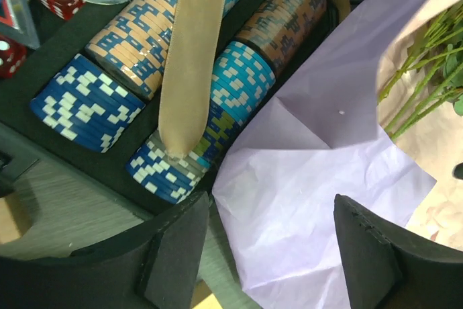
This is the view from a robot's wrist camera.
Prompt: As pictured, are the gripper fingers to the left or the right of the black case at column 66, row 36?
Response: Right.

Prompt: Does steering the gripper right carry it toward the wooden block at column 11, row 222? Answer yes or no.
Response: No.

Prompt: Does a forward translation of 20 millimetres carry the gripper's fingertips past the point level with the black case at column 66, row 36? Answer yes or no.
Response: No.

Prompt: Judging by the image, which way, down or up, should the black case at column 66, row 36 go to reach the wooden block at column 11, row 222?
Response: Down.

